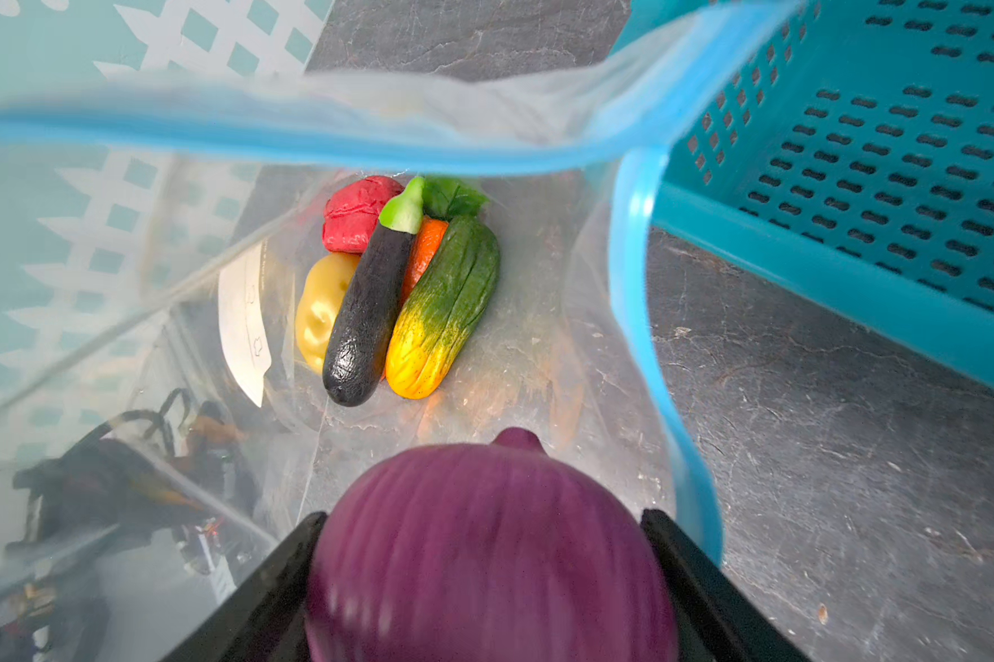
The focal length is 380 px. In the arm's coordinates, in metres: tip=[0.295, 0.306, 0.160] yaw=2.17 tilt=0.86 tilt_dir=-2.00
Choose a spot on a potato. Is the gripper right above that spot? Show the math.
Potato: pixel (319, 311)
Where the gripper would land: (615, 472)
Gap right in the image ≈ -0.196 m
Gap up in the image ≈ 0.103 m
Image right, in the arm's axes = (cos(yaw), sin(yaw)) = (cos(2.17), sin(2.17)) = (-0.564, 0.826)
Image up, in the arm's axes = (-sin(yaw), cos(yaw)) = (-0.826, -0.564)
Move = gap right · image right + gap up · image up = -0.196 · (-0.564, 0.826) + 0.103 · (-0.826, -0.564) = (0.025, -0.220) m
Goal = tip + move = (0.295, 0.306) + (0.025, -0.220) = (0.320, 0.086) m
Length of the move = √(0.025² + (-0.220)²) = 0.221 m
Lined up (within 0.02 m)? 0.221 ≥ 0.02, so no
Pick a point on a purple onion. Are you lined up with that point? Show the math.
Purple onion: pixel (491, 562)
Where the gripper would land: (615, 472)
Gap right in the image ≈ 0.021 m (measured parallel to the ground, though from here the point appears left of the landing spot)
Gap up in the image ≈ 0.006 m (measured parallel to the ground, though from here the point appears below the landing spot)
Image right, in the arm's axes = (cos(yaw), sin(yaw)) = (cos(2.17), sin(2.17)) = (-0.564, 0.826)
Image up, in the arm's axes = (-sin(yaw), cos(yaw)) = (-0.826, -0.564)
Move = gap right · image right + gap up · image up = 0.021 · (-0.564, 0.826) + 0.006 · (-0.826, -0.564) = (-0.017, 0.014) m
Goal = tip + move = (0.295, 0.306) + (-0.017, 0.014) = (0.278, 0.320) m
Length of the move = √((-0.017)² + 0.014²) = 0.022 m
Lined up (within 0.02 m)? 0.022 ≥ 0.02, so no
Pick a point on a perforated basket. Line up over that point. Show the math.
Perforated basket: pixel (892, 148)
Where the gripper would land: (615, 472)
Gap right in the image ≈ 0.139 m
Gap up in the image ≈ 0.139 m
Image right, in the arm's axes = (cos(yaw), sin(yaw)) = (cos(2.17), sin(2.17)) = (-0.564, 0.826)
Image up, in the arm's axes = (-sin(yaw), cos(yaw)) = (-0.826, -0.564)
Move = gap right · image right + gap up · image up = 0.139 · (-0.564, 0.826) + 0.139 · (-0.826, -0.564) = (-0.193, 0.036) m
Goal = tip + move = (0.295, 0.306) + (-0.193, 0.036) = (0.102, 0.342) m
Length of the move = √((-0.193)² + 0.036²) = 0.196 m
Lined up already (within 0.02 m)? 0.196 ≥ 0.02, so no
